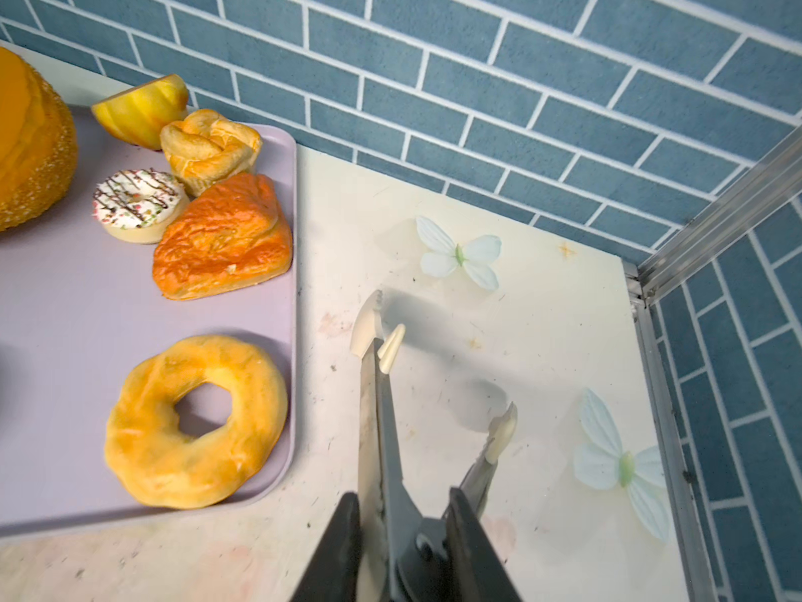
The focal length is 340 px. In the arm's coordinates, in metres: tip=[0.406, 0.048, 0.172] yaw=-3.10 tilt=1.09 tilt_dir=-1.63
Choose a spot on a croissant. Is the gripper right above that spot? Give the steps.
Croissant: at (210, 147)
Spot straight below the gripper: (394, 509)
Error right in the image ≈ -0.155 m
Error up in the image ≈ 0.291 m
Image right, in the arm's axes = (cos(yaw), sin(yaw)) = (cos(-3.10), sin(-3.10)) = (-0.999, -0.042)
Image up, in the arm's axes = (-sin(yaw), cos(yaw)) = (0.042, -0.999)
Move = error right · image right + error up · image up = -0.155 · (-0.999, -0.042) + 0.291 · (0.042, -0.999) = (0.167, -0.284) m
Goal = tip + move = (0.406, 0.048) + (0.167, -0.284) = (0.573, -0.236) m
Length of the move = √(0.167² + (-0.284)²) = 0.329 m
Lined up (within 0.02 m)? 0.329 ≥ 0.02, so no
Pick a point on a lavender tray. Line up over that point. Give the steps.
Lavender tray: at (40, 312)
Spot straight below the gripper: (394, 509)
Error right in the image ≈ -0.241 m
Error up in the image ≈ 0.136 m
Image right, in the arm's axes = (cos(yaw), sin(yaw)) = (cos(-3.10), sin(-3.10)) = (-0.999, -0.042)
Image up, in the arm's axes = (-sin(yaw), cos(yaw)) = (0.042, -0.999)
Move = error right · image right + error up · image up = -0.241 · (-0.999, -0.042) + 0.136 · (0.042, -0.999) = (0.246, -0.126) m
Goal = tip + move = (0.406, 0.048) + (0.246, -0.126) = (0.652, -0.078) m
Length of the move = √(0.246² + (-0.126)²) = 0.276 m
Already lined up (within 0.02 m)? 0.276 ≥ 0.02, so no
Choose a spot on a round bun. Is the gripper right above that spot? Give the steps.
Round bun: at (174, 469)
Spot straight below the gripper: (394, 509)
Error right in the image ≈ -0.107 m
Error up in the image ≈ 0.032 m
Image right, in the arm's axes = (cos(yaw), sin(yaw)) = (cos(-3.10), sin(-3.10)) = (-0.999, -0.042)
Image up, in the arm's axes = (-sin(yaw), cos(yaw)) = (0.042, -0.999)
Move = error right · image right + error up · image up = -0.107 · (-0.999, -0.042) + 0.032 · (0.042, -0.999) = (0.108, -0.027) m
Goal = tip + move = (0.406, 0.048) + (0.108, -0.027) = (0.514, 0.021) m
Length of the move = √(0.108² + (-0.027)²) = 0.111 m
Lined up (within 0.02 m)? 0.111 ≥ 0.02, so no
